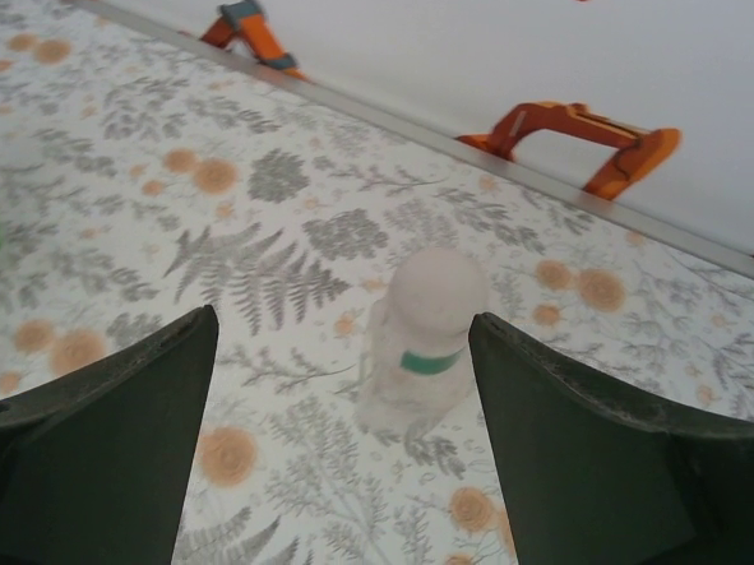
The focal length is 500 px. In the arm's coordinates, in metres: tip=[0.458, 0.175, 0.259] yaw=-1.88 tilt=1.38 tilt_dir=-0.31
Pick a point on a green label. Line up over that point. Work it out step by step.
Green label: pixel (426, 366)
Going straight down, the gripper lands at: (342, 450)
Gap right in the picture ≈ 0.037 m
Gap up in the picture ≈ 0.012 m
Picture right, in the arm's axes = (cos(yaw), sin(yaw)) = (cos(-1.88), sin(-1.88)) = (-0.304, -0.953)
Picture up, in the arm's axes = (-sin(yaw), cos(yaw)) = (0.953, -0.304)
Move = gap right × picture right + gap up × picture up = 0.037 × (-0.304, -0.953) + 0.012 × (0.953, -0.304) = (0.000, -0.039) m
Goal = tip + move = (0.458, 0.175) + (0.000, -0.039) = (0.458, 0.136) m
Distance to move = √(0.000² + (-0.039)²) = 0.039 m
Already lined up (within 0.02 m)? 0.039 ≥ 0.02, so no
